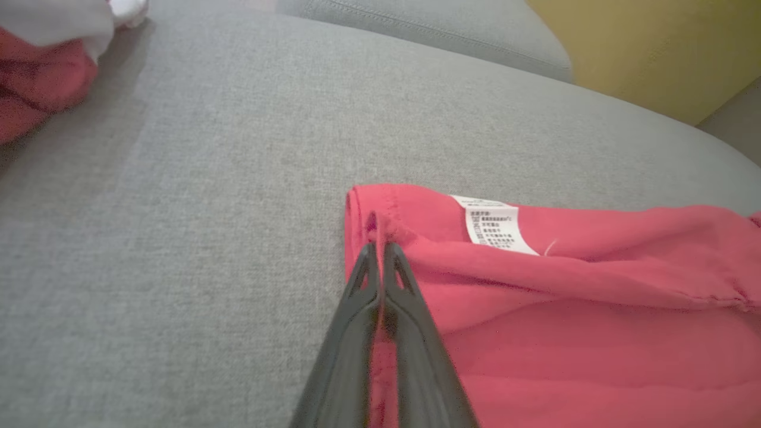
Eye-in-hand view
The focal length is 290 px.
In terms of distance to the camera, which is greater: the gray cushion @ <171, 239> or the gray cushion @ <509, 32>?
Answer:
For the gray cushion @ <171, 239> versus the gray cushion @ <509, 32>, the deeper object is the gray cushion @ <509, 32>.
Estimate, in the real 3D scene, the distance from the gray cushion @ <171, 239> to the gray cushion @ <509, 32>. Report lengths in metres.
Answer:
The actual distance between the gray cushion @ <171, 239> and the gray cushion @ <509, 32> is close to 0.600 m.
